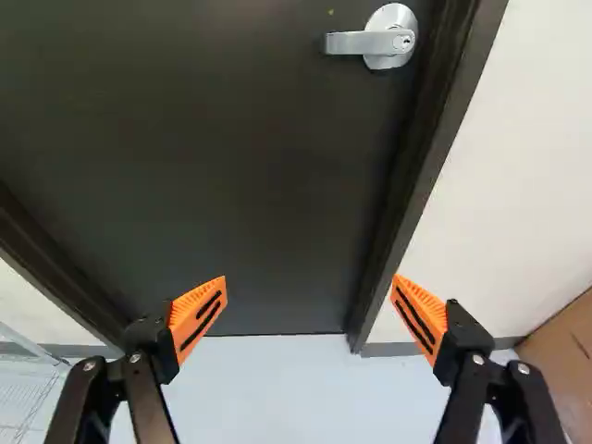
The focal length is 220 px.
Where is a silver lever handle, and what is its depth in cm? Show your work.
Location: (391, 42)
Opposite edges: (325, 42), (413, 42)
Span in the image = 413 − 325 = 88 px
True span ≈ 11.9 cm
Depth = focal length × true span / span in the image = 220 × 11.9 / 88 = 29.8 cm
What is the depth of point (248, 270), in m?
0.69
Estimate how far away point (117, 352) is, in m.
0.89
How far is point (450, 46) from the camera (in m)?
0.29
